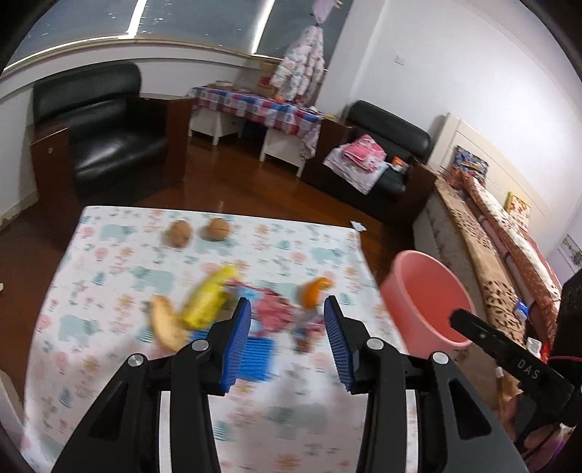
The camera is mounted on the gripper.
Depth of the surface at column 370, row 248 from the viewer? No need to be exact.

4 ft

Checking: how far is the brown wooden floor at column 232, row 189 from my camera right now? No need to be exact. Don't guess: give can't see it if it isn't shown.

5 ft

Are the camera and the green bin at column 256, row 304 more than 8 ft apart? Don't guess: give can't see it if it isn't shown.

can't see it

what is distance of the surface at column 248, row 68 to the camera
No need to be exact.

6 ft

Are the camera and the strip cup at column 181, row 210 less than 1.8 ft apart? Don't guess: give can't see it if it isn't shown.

can't see it

Find a yellow banana peel and give the pixel. Don't guess: give can't see it if it isn't shown.

column 207, row 302

